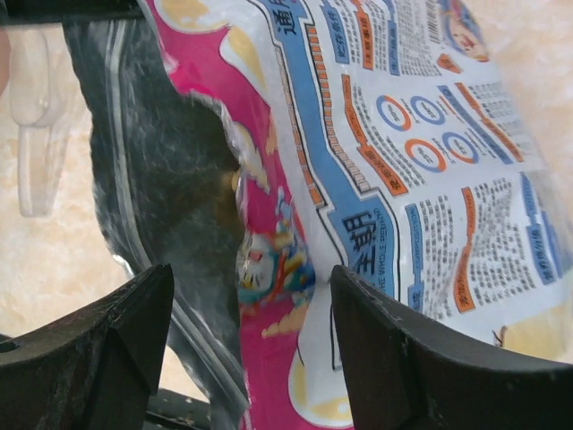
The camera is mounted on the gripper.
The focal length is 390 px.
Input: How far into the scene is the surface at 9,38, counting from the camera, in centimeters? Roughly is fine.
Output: The depth is 51 centimeters.
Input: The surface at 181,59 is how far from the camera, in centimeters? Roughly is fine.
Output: The depth is 14 centimeters.
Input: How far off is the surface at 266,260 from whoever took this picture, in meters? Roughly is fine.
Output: That's 0.14 meters.
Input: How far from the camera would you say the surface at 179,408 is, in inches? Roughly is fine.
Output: I'd say 17 inches.
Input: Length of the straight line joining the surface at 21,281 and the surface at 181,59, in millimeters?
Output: 471 millimeters
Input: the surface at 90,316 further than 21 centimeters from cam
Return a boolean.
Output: false
